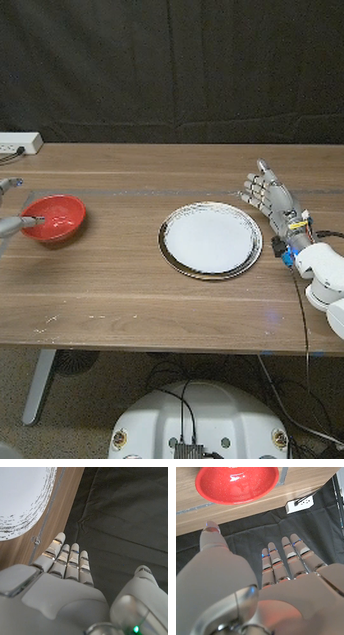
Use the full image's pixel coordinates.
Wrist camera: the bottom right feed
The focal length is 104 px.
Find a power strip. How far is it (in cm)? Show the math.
Location: (301, 504)
Opposite edges: (285, 508), (312, 501)
Span in pixels = sqrt((312 - 285)^2 + (508 - 501)^2) = 28 px
Physical span: about 14.0 cm
Distance from the camera = focal length * physical span / span in pixels = 104 * 14.0 / 28 = 52.0 cm
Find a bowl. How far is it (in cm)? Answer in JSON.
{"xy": [236, 483], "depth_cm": 25.0}
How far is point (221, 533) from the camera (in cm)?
62.7
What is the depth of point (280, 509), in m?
0.609
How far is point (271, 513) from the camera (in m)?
0.613
